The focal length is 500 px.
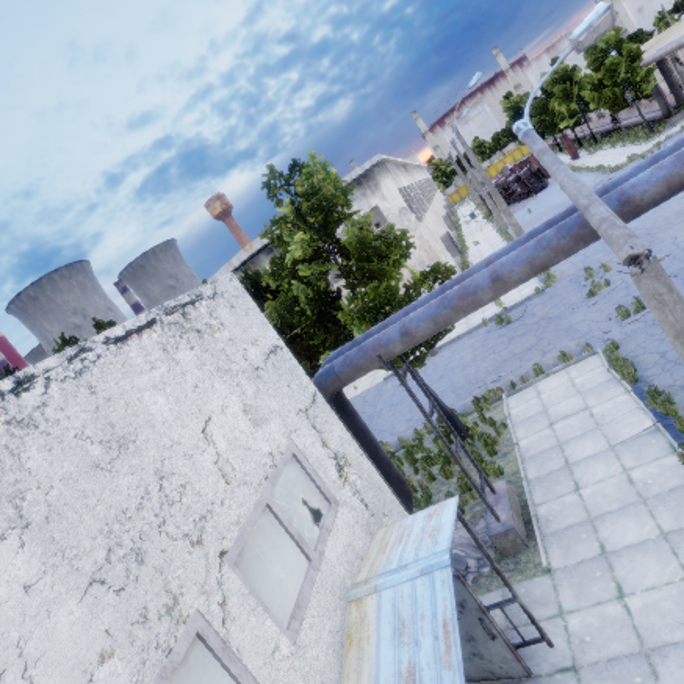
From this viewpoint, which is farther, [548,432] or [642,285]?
[548,432]

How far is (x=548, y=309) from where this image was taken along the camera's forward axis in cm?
2187

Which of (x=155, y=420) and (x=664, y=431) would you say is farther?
(x=664, y=431)

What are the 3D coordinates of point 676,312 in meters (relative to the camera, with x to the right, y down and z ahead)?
(4.61, -0.40, 7.30)

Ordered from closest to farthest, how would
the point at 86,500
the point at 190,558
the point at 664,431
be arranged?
the point at 86,500
the point at 190,558
the point at 664,431

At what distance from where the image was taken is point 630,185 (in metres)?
8.31

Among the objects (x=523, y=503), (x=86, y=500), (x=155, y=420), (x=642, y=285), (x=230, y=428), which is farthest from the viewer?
(x=523, y=503)

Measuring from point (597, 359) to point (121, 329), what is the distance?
1426cm

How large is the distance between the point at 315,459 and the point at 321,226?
366 inches

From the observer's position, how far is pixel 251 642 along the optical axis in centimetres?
507

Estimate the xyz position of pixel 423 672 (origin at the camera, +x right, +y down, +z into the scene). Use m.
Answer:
(0.85, 3.53, 5.33)

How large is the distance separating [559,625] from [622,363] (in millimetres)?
7930

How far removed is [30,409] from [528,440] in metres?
12.6

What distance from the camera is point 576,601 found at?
8758mm

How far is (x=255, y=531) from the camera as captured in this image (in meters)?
19.7

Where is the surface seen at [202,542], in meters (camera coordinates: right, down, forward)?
(-1.50, 2.15, 5.22)

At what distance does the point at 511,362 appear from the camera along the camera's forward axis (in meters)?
19.3

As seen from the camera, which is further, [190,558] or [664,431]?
[664,431]

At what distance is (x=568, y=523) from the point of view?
34.3 feet

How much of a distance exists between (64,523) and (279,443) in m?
3.69

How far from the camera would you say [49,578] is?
3.73m

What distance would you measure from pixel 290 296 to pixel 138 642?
35.6 ft

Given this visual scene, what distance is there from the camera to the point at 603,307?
18704 mm
